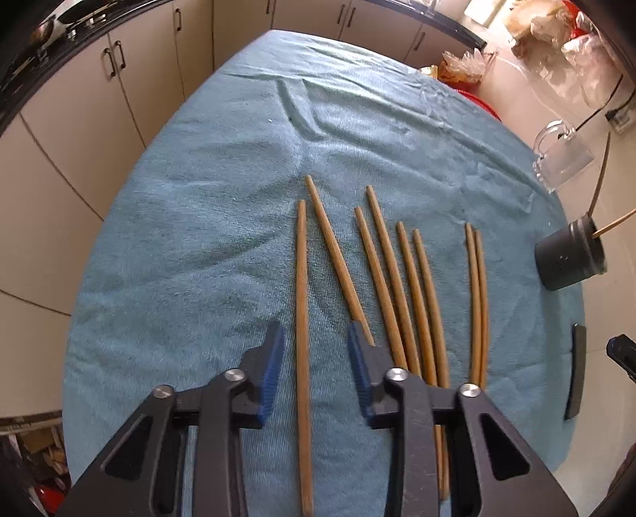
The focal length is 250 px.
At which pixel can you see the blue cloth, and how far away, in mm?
(223, 191), 162 mm

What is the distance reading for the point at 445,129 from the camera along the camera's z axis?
26.0cm

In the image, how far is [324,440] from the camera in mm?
123

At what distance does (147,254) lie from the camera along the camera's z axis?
0.14 m

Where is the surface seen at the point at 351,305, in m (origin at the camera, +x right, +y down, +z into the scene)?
(0.022, 0.025, 0.153)

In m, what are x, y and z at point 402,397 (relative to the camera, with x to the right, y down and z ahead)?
(0.027, 0.042, 0.065)

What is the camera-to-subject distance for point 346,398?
136mm

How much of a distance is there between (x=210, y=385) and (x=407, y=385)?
0.217ft

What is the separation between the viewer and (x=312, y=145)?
19.4 cm

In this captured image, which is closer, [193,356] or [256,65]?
[193,356]

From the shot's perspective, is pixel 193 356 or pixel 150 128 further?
pixel 150 128

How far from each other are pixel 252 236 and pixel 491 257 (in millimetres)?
227

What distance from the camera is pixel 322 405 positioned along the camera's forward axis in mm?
132

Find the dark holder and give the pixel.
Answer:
(571, 259)

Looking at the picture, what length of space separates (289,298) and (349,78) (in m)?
0.30

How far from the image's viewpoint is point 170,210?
0.486ft

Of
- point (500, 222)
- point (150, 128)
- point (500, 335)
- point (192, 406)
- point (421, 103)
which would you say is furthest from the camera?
point (150, 128)

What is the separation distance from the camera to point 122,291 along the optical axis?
123 millimetres

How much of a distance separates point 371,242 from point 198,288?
4.69 inches
